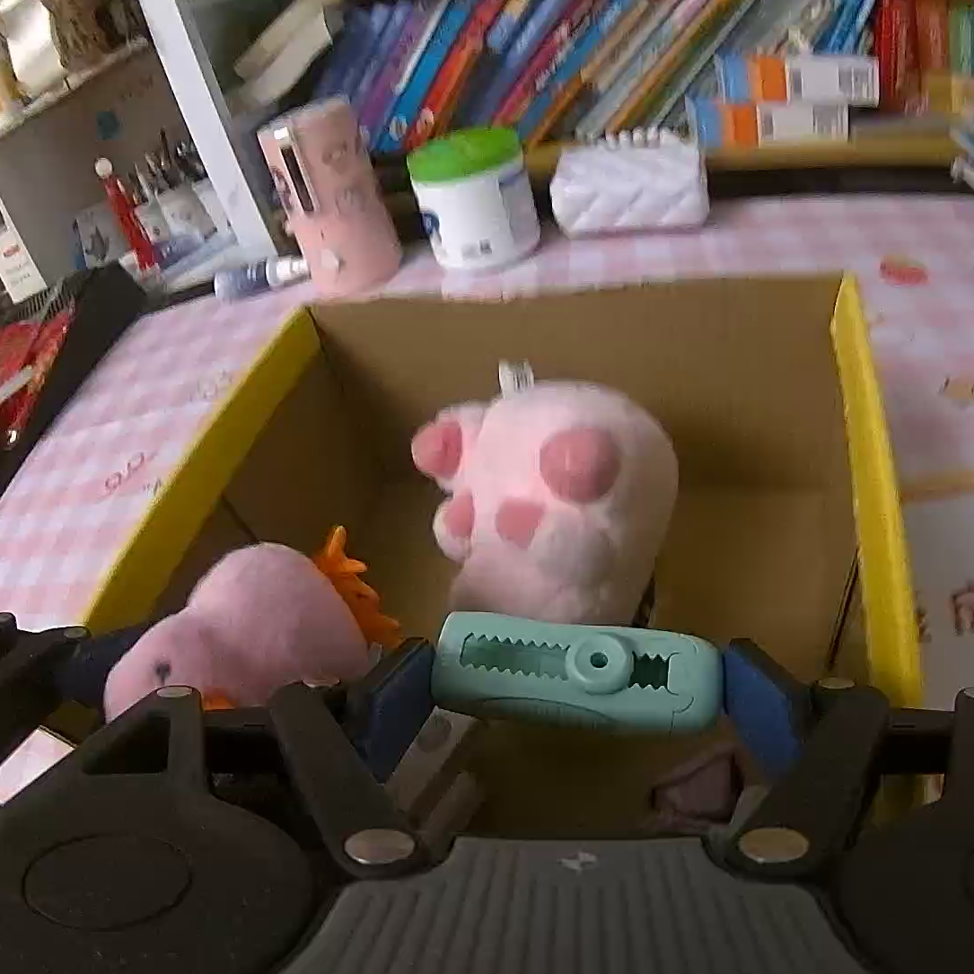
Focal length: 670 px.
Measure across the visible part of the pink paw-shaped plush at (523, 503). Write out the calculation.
Physical span ≈ 7.6 cm
Edges: (443, 503), (673, 503)
Span in the image = 673 − 443 = 230 px
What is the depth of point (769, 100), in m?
0.510
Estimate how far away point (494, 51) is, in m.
0.538
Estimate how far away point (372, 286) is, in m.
0.552
